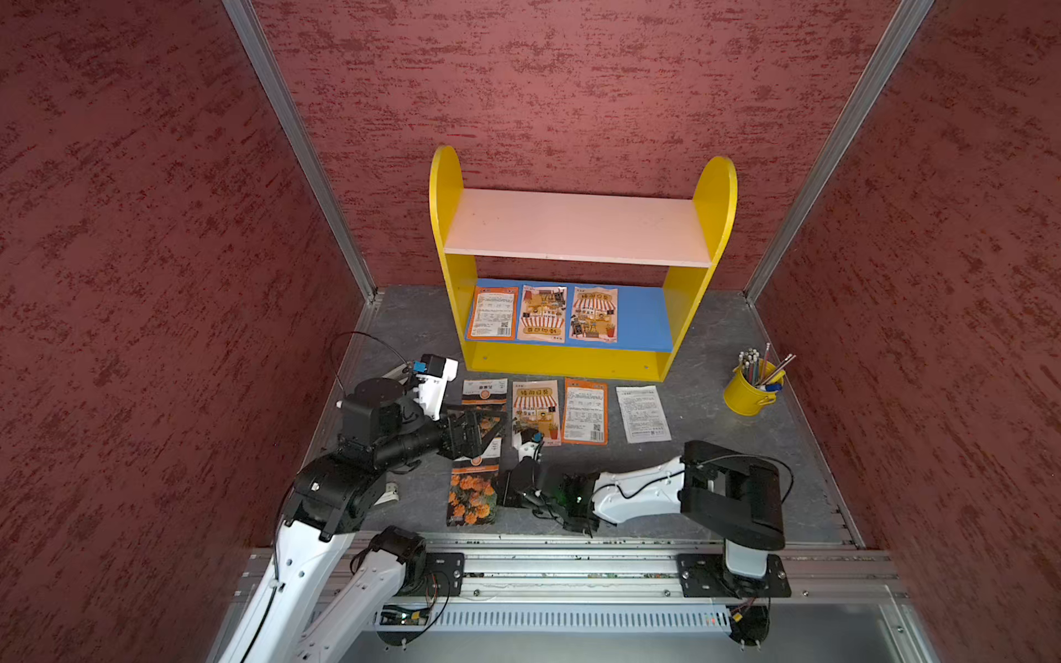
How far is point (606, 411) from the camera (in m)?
0.972
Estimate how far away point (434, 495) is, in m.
0.853
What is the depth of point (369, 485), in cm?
45.7
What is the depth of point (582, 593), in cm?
74.7
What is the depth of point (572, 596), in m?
0.750
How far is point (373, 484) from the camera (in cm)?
46.2
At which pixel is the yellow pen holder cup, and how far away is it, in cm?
(746, 400), 91.1 cm
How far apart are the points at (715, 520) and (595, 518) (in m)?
0.215
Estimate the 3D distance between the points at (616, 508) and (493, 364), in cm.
55.1
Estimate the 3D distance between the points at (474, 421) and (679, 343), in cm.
54.2
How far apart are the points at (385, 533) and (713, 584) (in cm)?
60.3
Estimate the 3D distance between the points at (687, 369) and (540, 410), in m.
0.408
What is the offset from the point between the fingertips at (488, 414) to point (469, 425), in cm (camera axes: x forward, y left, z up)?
-8.2, 1.5, 0.1
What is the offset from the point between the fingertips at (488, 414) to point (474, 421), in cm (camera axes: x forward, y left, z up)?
-10.0, 0.5, 1.1
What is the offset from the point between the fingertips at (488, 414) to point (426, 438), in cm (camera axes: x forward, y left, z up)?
-10.4, 7.0, -1.2
